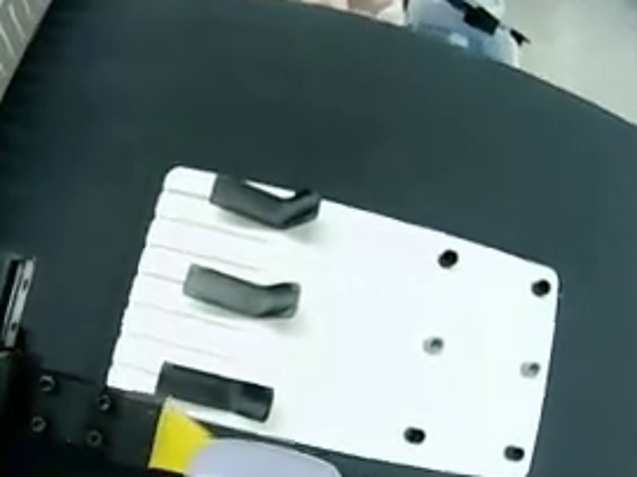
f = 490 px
Which object lies further away from the lens, pixel x=12, y=279 or pixel x=514, y=47? pixel x=514, y=47
Which object lies further away from the lens, pixel x=469, y=354 or pixel x=617, y=204? pixel x=617, y=204
Pixel x=139, y=59: less than 20 centimeters from camera? Answer yes or no. No.
Range to pixel x=581, y=316 in centimetres? Digits only. 35.6
Taking depth into account, what's the distance between pixel x=12, y=279 and pixel x=469, y=354 in centimetres? Digits only. 28.3
Distance of pixel x=628, y=398 from the lens in centimetres? Digits only. 34.4
What's the distance between pixel x=514, y=47 and pixel x=617, y=204 in centimetres? Digits only. 90.5
Report the point-to-point distance between pixel x=139, y=59 and pixel x=581, y=316. (in centimetres) Digits only. 40.8
